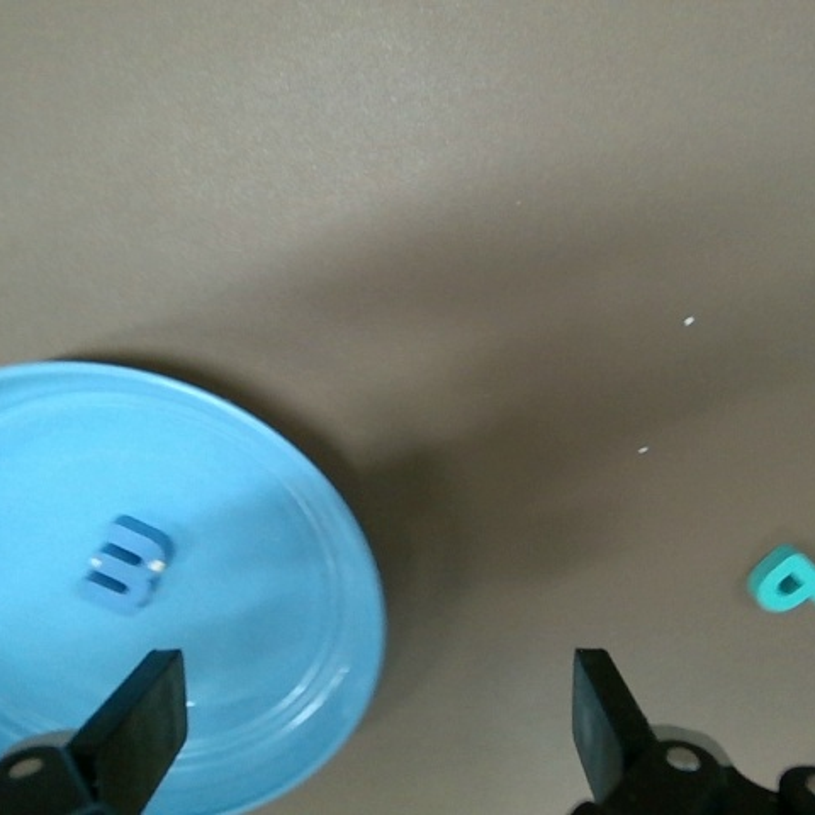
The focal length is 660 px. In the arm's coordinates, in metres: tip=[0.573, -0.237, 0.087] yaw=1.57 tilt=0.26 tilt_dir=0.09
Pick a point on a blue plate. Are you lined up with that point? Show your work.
Blue plate: pixel (7, 471)
Spot straight below the gripper: (389, 495)
Gap right in the image ≈ -0.138 m
Gap up in the image ≈ 0.017 m
Image right, in the arm's axes = (cos(yaw), sin(yaw)) = (cos(1.57), sin(1.57)) = (0.001, 1.000)
Image up, in the arm's axes = (-sin(yaw), cos(yaw)) = (-1.000, 0.001)
Move = gap right × image right + gap up × image up = -0.138 × (0.001, 1.000) + 0.017 × (-1.000, 0.001) = (-0.017, -0.138) m
Goal = tip + move = (0.573, -0.237) + (-0.017, -0.138) = (0.556, -0.375) m
Distance to move = √((-0.017)² + (-0.138)²) = 0.139 m
Lined up (within 0.02 m)? 0.139 ≥ 0.02, so no
